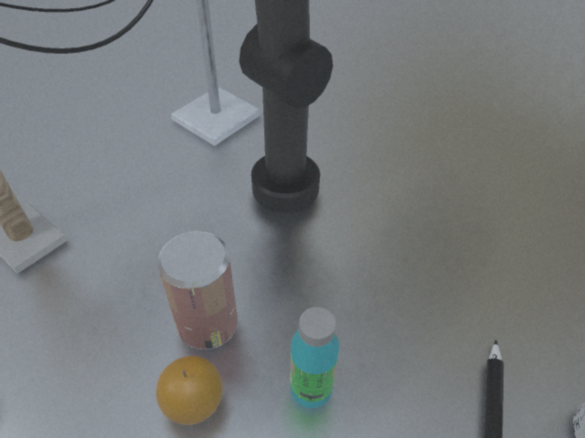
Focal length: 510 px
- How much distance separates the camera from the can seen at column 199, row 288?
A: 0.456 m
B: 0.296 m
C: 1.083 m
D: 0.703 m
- A
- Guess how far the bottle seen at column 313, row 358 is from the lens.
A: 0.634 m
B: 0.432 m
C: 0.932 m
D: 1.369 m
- B
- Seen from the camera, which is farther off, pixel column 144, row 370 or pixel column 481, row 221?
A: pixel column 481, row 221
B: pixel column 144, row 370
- A
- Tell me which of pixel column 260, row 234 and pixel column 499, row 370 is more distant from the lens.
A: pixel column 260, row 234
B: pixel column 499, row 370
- A
